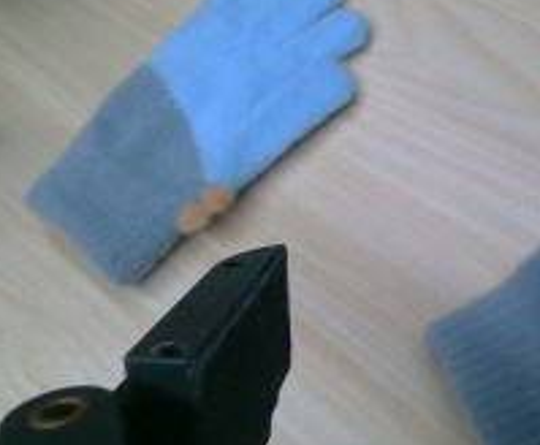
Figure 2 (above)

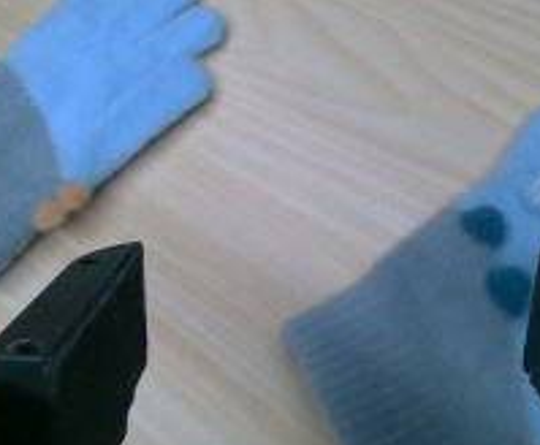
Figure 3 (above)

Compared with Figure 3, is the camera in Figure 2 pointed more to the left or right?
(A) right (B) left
B
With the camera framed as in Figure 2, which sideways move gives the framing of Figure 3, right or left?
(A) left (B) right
B
